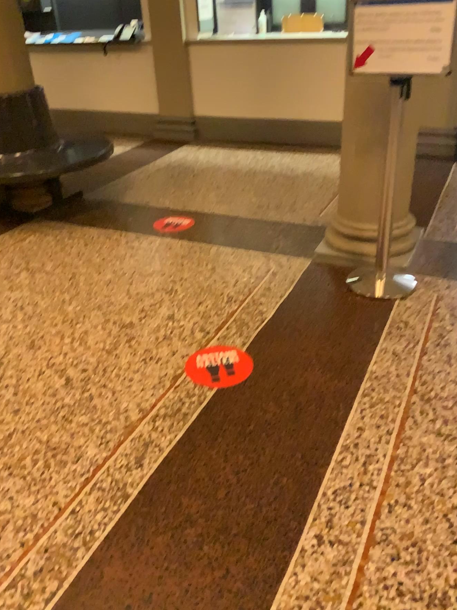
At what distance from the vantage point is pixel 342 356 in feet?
7.95

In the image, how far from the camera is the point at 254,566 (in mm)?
1568

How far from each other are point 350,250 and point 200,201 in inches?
63.4

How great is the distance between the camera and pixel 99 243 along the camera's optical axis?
368cm

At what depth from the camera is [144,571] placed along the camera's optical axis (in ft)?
5.16

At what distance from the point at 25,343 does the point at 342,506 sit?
1.67 m

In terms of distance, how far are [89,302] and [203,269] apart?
69 cm

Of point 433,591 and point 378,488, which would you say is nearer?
point 433,591

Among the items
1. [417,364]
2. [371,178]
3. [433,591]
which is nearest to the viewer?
[433,591]

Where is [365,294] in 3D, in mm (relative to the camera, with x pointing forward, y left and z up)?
(2861, -717, 53)

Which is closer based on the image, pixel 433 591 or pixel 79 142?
pixel 433 591

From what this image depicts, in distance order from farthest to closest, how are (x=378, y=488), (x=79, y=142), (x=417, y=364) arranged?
(x=79, y=142)
(x=417, y=364)
(x=378, y=488)

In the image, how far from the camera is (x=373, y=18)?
2.33m

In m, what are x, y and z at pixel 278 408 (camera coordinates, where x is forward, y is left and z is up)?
(2.15, -0.19, -0.40)

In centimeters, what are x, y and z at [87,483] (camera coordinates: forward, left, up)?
(186, 48, -60)

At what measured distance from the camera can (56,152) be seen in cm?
402

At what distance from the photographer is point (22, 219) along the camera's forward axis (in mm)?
4124

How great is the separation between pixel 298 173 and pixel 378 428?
323 cm

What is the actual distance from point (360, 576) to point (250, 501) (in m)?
0.40

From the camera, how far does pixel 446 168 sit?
4636mm

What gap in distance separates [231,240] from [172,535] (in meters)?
2.23

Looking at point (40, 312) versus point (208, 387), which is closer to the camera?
point (208, 387)

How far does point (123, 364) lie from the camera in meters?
2.46
